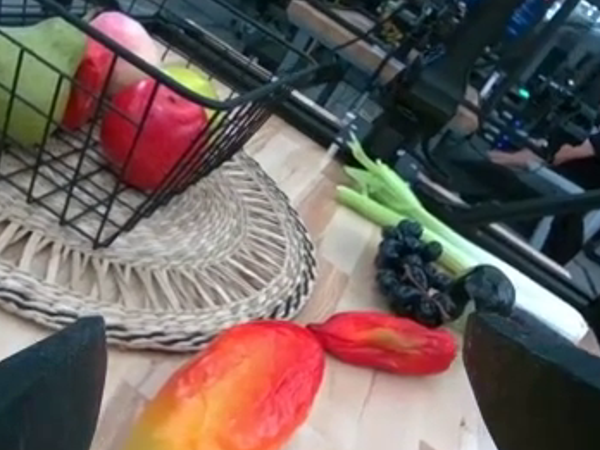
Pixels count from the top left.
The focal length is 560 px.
Weighing the basket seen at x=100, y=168 against the round woven tray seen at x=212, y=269, the one closer to the hand is the round woven tray.
The apple seen at x=150, y=159 lies to the gripper's left.
Moving straight along its axis, the tool tip reaches the level of the apple seen at x=150, y=159 after 0.296 m.
